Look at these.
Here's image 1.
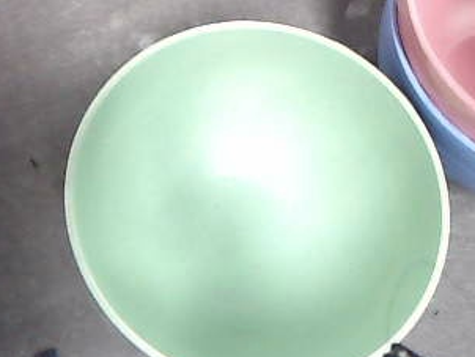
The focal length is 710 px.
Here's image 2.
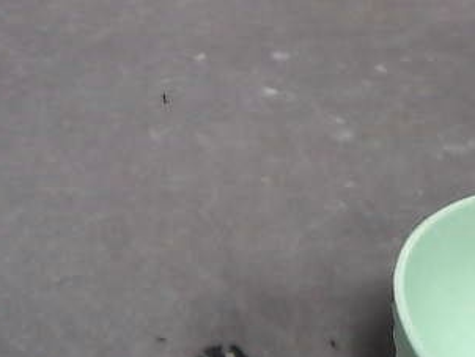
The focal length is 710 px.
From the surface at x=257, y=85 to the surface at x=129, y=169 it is 6.0 in.
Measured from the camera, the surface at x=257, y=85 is 21.3 in away.
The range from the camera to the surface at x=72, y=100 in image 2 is 20.0 in.
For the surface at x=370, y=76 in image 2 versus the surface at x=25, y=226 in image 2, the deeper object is the surface at x=370, y=76 in image 2.
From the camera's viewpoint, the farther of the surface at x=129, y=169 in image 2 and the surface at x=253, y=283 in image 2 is the surface at x=129, y=169 in image 2.
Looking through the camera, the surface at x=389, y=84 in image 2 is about 21.7 in away.
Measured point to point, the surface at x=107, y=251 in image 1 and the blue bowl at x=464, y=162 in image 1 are 6.1 in apart.
